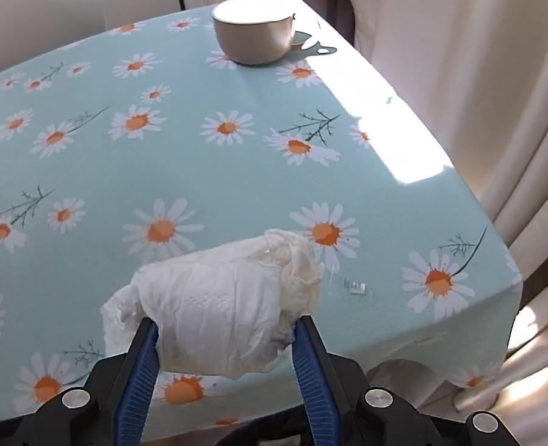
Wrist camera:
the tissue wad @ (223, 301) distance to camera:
11 cm.
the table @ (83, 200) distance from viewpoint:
32 cm.
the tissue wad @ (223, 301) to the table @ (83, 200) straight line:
27 cm.
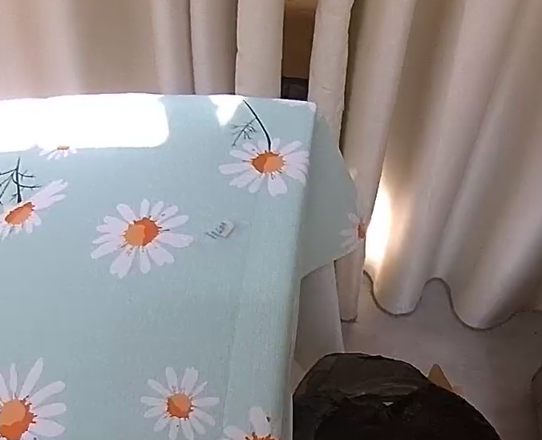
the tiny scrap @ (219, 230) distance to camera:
29 cm.
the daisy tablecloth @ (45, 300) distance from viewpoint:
26 cm.
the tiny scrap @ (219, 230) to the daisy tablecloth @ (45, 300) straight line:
11 cm.
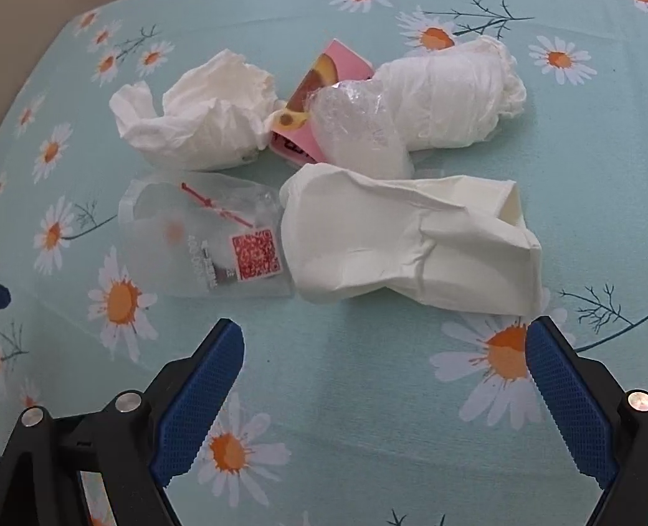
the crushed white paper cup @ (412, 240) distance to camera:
13 cm.
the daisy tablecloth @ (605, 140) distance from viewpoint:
15 cm.
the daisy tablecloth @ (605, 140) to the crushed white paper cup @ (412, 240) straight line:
12 cm.
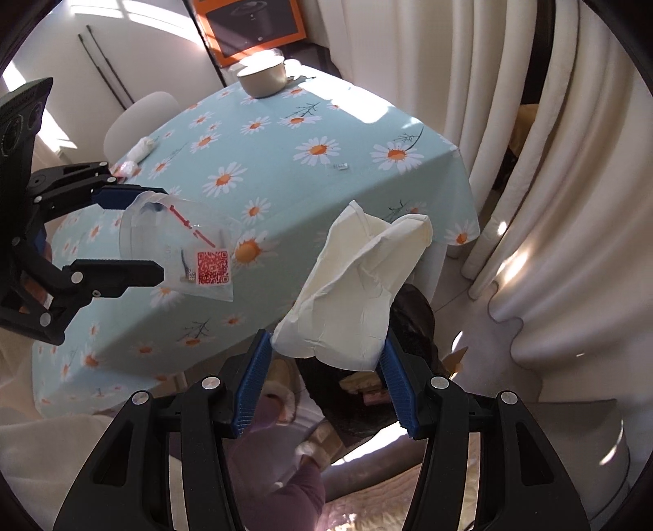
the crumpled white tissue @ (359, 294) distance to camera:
11 cm.
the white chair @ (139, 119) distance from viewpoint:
70 cm.
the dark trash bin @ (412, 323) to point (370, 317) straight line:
38 cm.
